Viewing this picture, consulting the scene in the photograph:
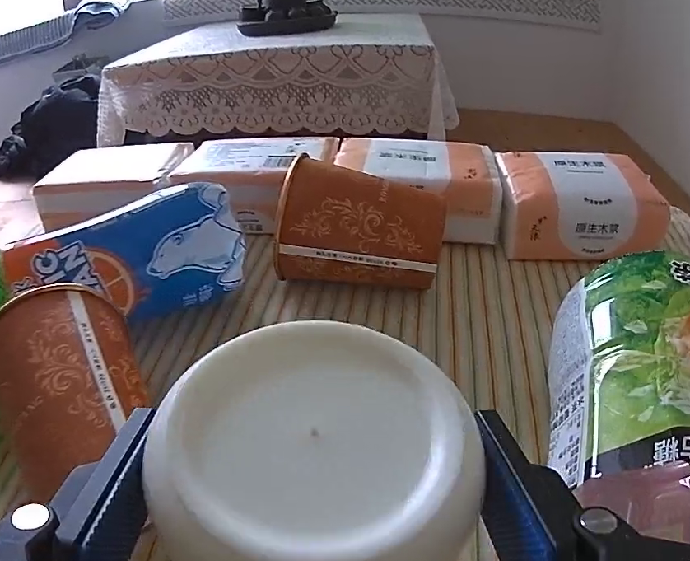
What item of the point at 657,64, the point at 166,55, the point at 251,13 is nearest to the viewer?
the point at 166,55

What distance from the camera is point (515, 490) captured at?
3.37 inches

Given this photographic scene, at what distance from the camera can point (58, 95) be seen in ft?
3.847

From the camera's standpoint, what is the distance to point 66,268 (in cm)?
22.1

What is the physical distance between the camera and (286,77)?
95.2 centimetres

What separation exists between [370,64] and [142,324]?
2.638ft

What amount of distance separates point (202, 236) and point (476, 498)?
0.198 metres

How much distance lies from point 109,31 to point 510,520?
6.371ft

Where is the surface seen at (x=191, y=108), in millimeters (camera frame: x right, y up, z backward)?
(-323, 368, -1005)

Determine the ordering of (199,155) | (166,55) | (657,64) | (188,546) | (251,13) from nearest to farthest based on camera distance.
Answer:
(188,546)
(199,155)
(166,55)
(251,13)
(657,64)

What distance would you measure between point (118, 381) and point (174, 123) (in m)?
0.985

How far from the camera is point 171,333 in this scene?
26.6cm

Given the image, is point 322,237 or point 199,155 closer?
point 322,237

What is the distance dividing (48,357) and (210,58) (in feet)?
3.062

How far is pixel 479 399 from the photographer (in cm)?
22.6

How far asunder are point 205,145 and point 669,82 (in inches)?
54.48

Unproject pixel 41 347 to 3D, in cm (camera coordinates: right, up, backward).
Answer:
(-11.1, -2.5, -16.1)

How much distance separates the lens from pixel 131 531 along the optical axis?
3.46 inches

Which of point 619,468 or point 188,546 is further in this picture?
point 619,468

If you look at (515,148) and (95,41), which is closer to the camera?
(515,148)

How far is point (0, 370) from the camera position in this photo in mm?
160

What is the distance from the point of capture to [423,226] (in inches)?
10.30

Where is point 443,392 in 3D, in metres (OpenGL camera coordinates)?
(0.021, -0.023, -0.104)
